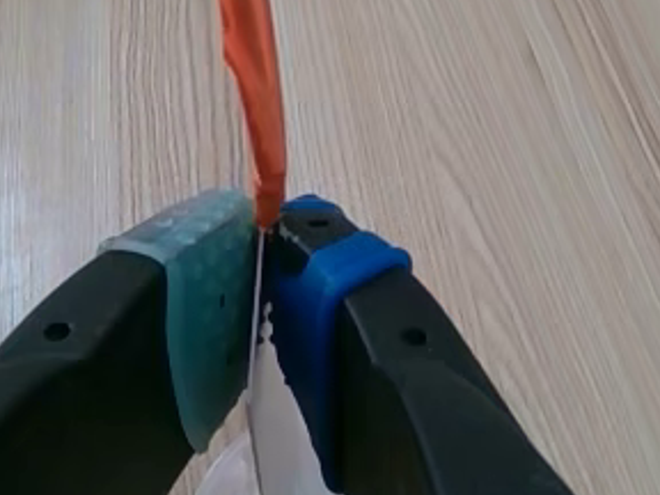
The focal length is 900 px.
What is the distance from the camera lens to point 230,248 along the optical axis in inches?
4.60

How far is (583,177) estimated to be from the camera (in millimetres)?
418

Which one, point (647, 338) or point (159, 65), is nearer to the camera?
point (647, 338)

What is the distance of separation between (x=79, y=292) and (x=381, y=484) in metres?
0.038

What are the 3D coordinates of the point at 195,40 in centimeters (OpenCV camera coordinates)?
(-7.4, -11.5, 49.4)

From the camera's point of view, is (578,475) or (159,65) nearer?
(578,475)

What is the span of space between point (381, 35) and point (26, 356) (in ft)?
1.372

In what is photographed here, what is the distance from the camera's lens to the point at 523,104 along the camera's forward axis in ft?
1.459

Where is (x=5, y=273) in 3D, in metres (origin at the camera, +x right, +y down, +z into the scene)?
(-0.154, 0.012, 0.430)

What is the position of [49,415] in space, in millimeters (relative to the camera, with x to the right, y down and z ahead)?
(-25, 15, 80)

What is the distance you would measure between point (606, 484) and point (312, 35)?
0.903 ft

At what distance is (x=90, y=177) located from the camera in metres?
0.454

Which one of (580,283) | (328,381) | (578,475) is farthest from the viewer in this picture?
(580,283)

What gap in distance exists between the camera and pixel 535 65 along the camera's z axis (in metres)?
0.456

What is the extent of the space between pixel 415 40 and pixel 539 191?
115mm

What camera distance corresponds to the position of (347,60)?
474mm

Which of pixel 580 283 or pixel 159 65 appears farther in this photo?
pixel 159 65

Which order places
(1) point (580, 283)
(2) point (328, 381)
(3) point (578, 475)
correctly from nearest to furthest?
(2) point (328, 381) → (3) point (578, 475) → (1) point (580, 283)

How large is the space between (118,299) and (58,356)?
0.012 metres

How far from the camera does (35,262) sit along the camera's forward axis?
43.2 cm

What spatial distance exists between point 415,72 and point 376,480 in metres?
0.394

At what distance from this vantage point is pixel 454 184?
425 millimetres

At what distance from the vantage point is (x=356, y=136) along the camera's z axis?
0.447m
